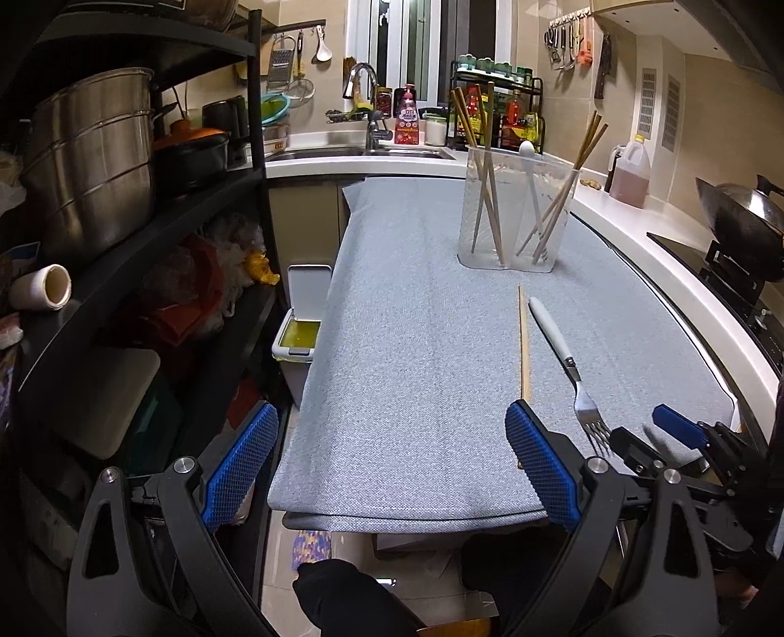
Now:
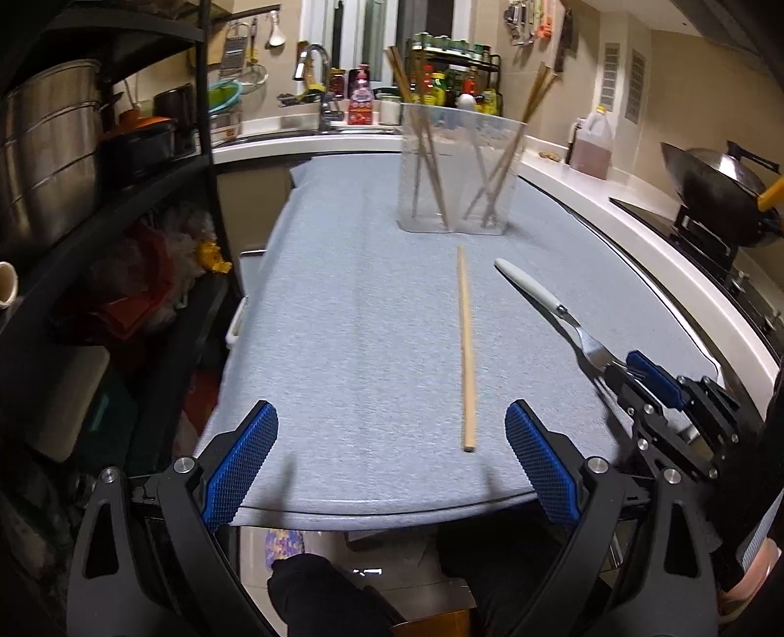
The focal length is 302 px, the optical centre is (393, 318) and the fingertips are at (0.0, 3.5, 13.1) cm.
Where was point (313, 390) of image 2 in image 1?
[399, 417]
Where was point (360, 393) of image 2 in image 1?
[440, 420]
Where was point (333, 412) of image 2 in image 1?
[419, 436]
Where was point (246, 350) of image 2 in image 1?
[331, 376]
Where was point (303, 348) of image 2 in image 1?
[385, 378]
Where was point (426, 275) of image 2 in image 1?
[487, 313]
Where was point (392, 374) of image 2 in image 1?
[464, 404]
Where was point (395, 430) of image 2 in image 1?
[468, 451]
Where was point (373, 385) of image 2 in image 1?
[450, 414]
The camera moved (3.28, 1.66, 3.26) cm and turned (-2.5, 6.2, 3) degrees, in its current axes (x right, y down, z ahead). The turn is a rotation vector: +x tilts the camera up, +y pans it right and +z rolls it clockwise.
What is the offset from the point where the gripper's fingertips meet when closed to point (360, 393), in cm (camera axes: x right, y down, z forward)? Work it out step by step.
Match in image 1: (440, 420)
Lens distortion: small
Corrected for the turn = (440, 420) rotated by (2.5, -6.2, -3) degrees = (411, 403)
Parallax in x = 411 - 360 = 51 px
Pixels from centre = 411 - 393 = 18 px
Depth = (focal length * move right - pixels from centre * move ahead) / parallax = (302 * 3.28 - 18 * 3.26) / 51 = (990.56 - 58.68) / 51 = 931.88 / 51 = 18.3 cm
Right of the camera = (x - centre x) * depth / focal length = (360 - 393) * 18.3 / 302 = -2.0 cm
Down from the camera = (y - centre y) * depth / focal length = (393 - 318) * 18.3 / 302 = 4.5 cm
Offset = (right, down, depth) - fingertips = (-2.0, 4.5, 18.3) - (0.0, 3.5, 13.1) = (-2.0, 1.0, 5.2) cm
Between the fingers? no
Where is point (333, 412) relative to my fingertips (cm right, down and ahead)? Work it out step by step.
Match in image 1: (419, 436)
Lens distortion: small
Corrected for the turn = (419, 436) rotated by (2.5, -6.2, -3) degrees = (392, 420)
Parallax in x = 392 - 333 = 59 px
Pixels from centre = 392 - 393 = -1 px
Depth = (focal length * move right - pixels from centre * move ahead) / parallax = (302 * 3.28 - (-1) * 3.26) / 59 = (990.56 - (-3.26)) / 59 = 993.82 / 59 = 16.8 cm
Right of the camera ≈ -3.5 cm
Down from the camera ≈ 5.5 cm
Offset = (right, down, depth) - fingertips = (-3.5, 5.5, 16.8) - (0.0, 3.5, 13.1) = (-3.5, 2.0, 3.7) cm
Between the fingers? no
